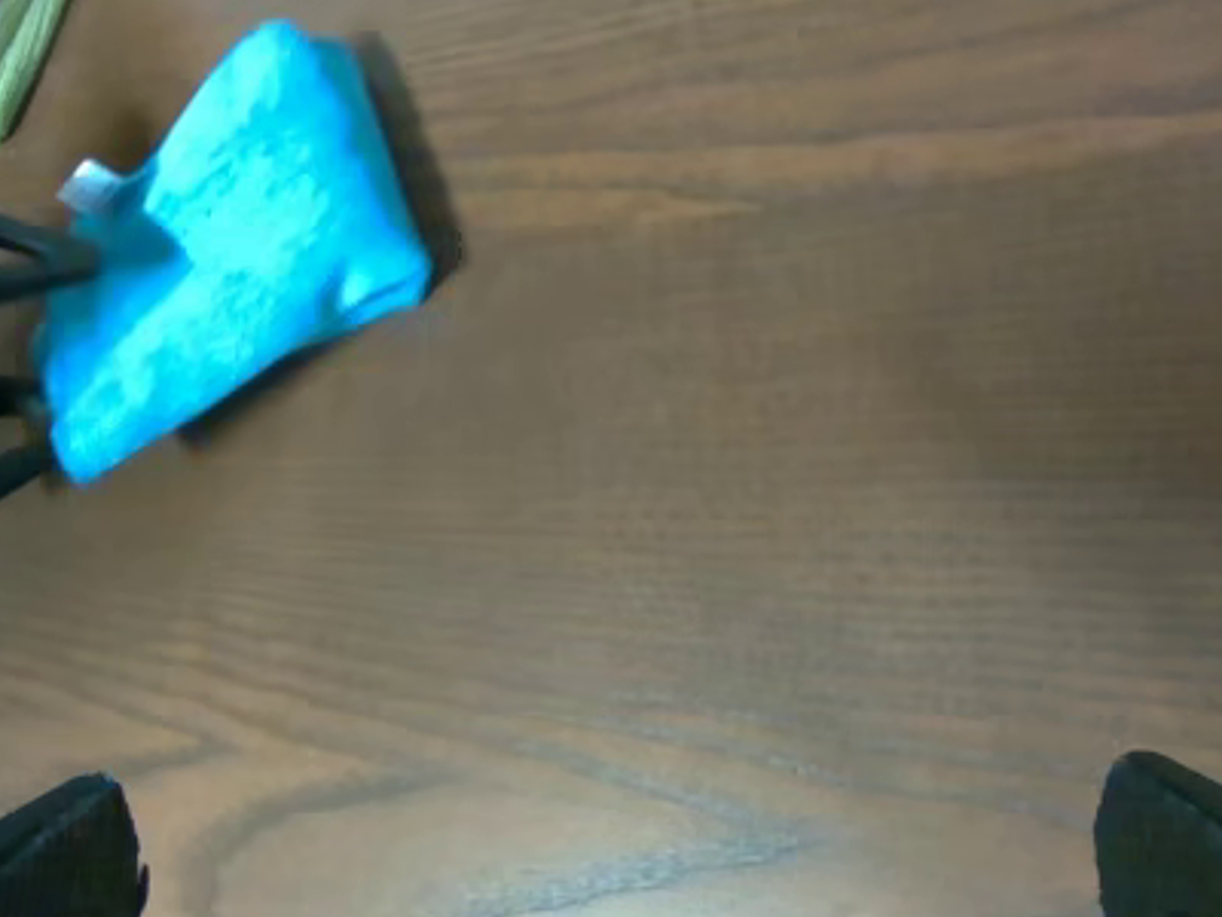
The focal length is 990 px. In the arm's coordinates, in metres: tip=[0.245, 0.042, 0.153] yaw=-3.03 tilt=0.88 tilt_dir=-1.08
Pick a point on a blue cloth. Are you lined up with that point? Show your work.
Blue cloth: pixel (252, 233)
Going straight down, the gripper lands at: (877, 852)
Error right in the picture: about -0.188 m
Error up in the picture: about 0.202 m
Picture right, in the arm's axes = (cos(yaw), sin(yaw)) = (cos(-3.03), sin(-3.03)) = (-0.994, -0.111)
Picture up, in the arm's axes = (-sin(yaw), cos(yaw)) = (0.111, -0.994)
Move = error right * picture right + error up * picture up = -0.188 * (-0.994, -0.111) + 0.202 * (0.111, -0.994) = (0.209, -0.180) m
Goal = tip + move = (0.245, 0.042) + (0.209, -0.180) = (0.454, -0.138) m
Length of the move = sqrt(0.209^2 + (-0.180)^2) = 0.276 m
Lined up (within 0.02 m)? 0.276 >= 0.02, so no
